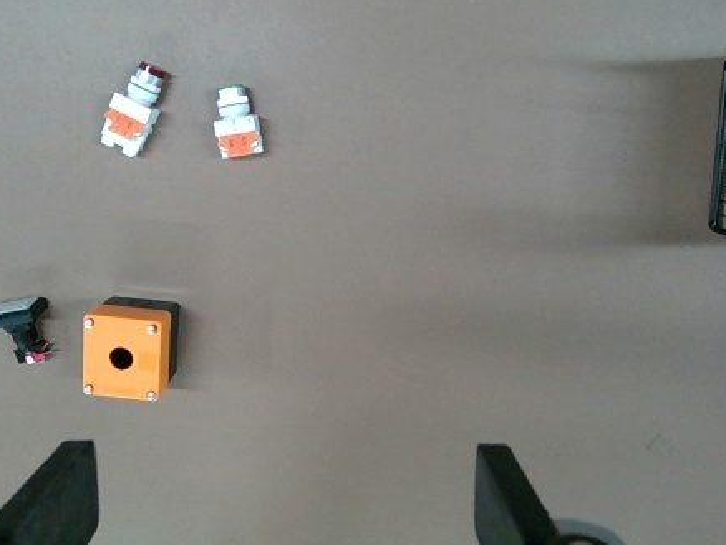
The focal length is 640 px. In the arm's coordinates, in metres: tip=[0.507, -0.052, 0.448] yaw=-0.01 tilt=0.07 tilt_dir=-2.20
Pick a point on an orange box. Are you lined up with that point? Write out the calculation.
Orange box: at (128, 333)
Where the gripper would land: (335, 232)
Offset right in the image ~ -0.188 m
Offset up in the image ~ -0.081 m
Image right, in the arm's axes = (cos(yaw), sin(yaw)) = (cos(-0.01), sin(-0.01)) = (1.000, -0.010)
Image up, in the arm's axes = (-sin(yaw), cos(yaw)) = (0.010, 1.000)
Move = offset right * image right + offset up * image up = -0.188 * (1.000, -0.010) + (-0.081) * (0.010, 1.000) = (-0.189, -0.079) m
Goal = tip + move = (0.507, -0.052) + (-0.189, -0.079) = (0.318, -0.131) m
Length of the move = sqrt((-0.189)**2 + (-0.079)**2) = 0.205 m
Lined up (within 0.02 m)? 0.205 >= 0.02, so no
